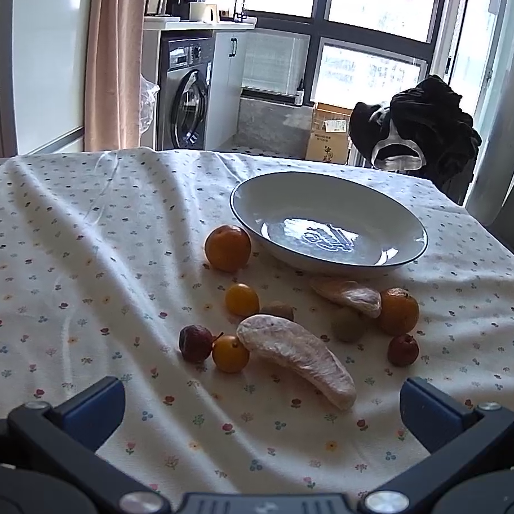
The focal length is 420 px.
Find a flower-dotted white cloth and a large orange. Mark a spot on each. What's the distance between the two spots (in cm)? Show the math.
Flower-dotted white cloth: pixel (67, 272), depth ≈ 34.1 cm
Large orange: pixel (227, 247), depth ≈ 36.0 cm
Offset across the image ≈ 14.4 cm
Depth offset = 36.0 - 34.1 = 1.9 cm
Total distance = √(offset across the image² + depth offset²) = √(14.4² + 1.9²) = 14.5 cm
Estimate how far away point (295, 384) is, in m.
0.279
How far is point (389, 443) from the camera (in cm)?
24.8
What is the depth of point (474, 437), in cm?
7.6
